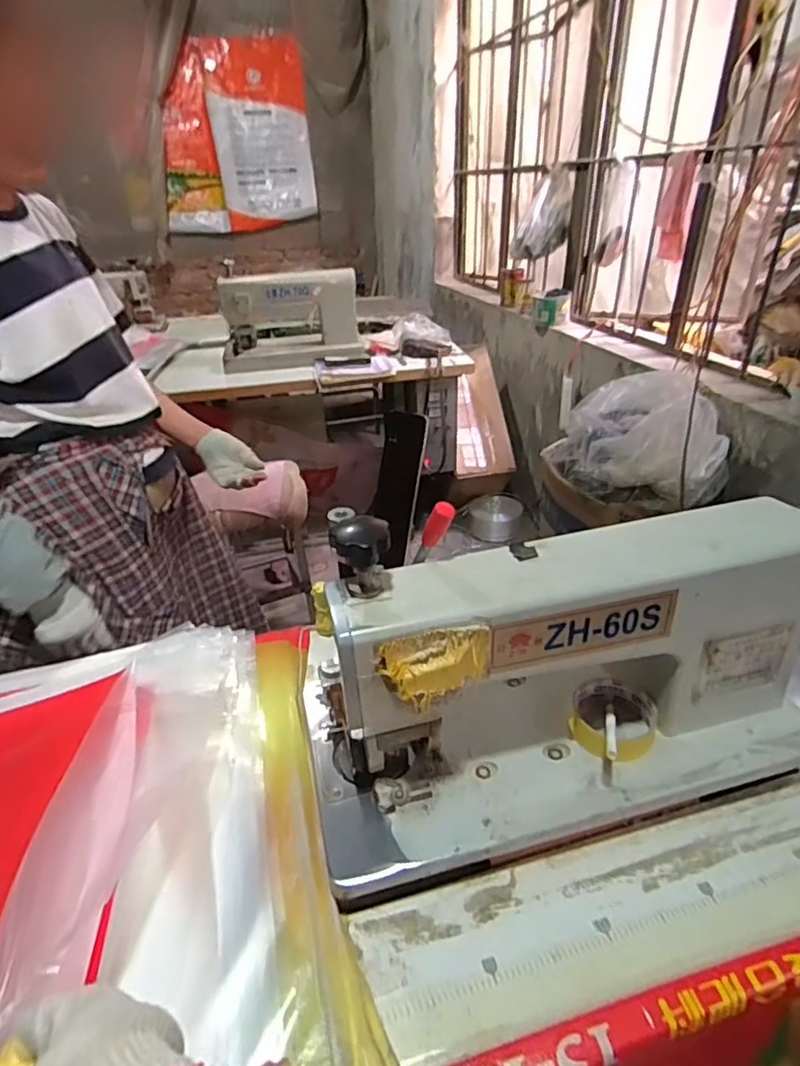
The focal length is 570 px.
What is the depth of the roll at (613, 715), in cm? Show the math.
Edges: (569, 719), (657, 719)
Physical span ≈ 8.9 cm
Apparent span = 657 - 569 = 88 px
Distance = focal length × physical span / apparent span = 570 × 8.9 / 88 = 57.6 cm
